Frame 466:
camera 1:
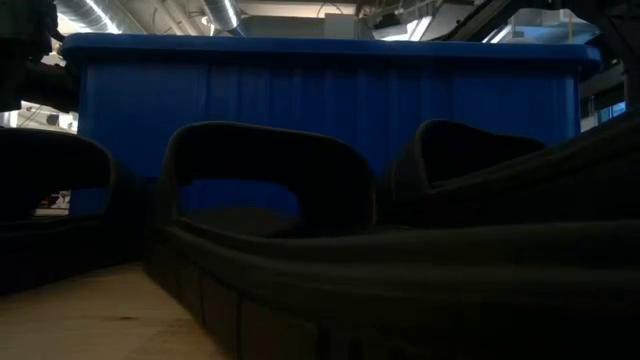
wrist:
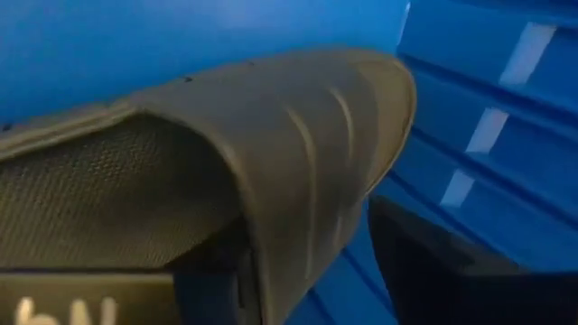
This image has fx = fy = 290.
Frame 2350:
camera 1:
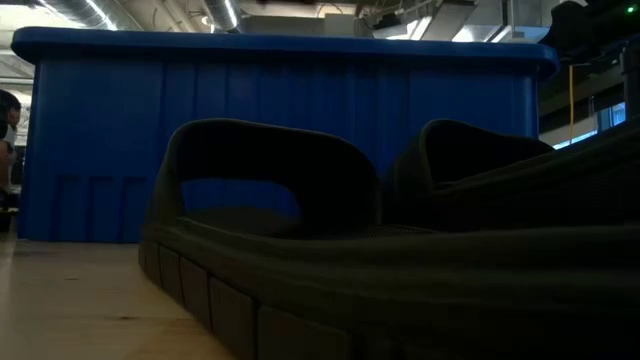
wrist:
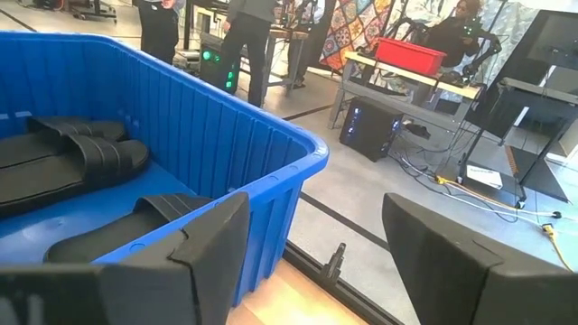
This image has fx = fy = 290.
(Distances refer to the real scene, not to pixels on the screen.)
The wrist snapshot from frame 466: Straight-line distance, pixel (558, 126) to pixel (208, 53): 12 cm.
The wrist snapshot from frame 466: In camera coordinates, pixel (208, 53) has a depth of 11 cm.
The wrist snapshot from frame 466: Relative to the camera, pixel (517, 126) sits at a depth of 10 cm.
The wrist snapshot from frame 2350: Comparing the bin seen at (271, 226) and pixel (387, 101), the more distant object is pixel (387, 101).
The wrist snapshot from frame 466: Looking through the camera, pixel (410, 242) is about 7 cm away.
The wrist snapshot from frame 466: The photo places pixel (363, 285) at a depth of 15 cm.
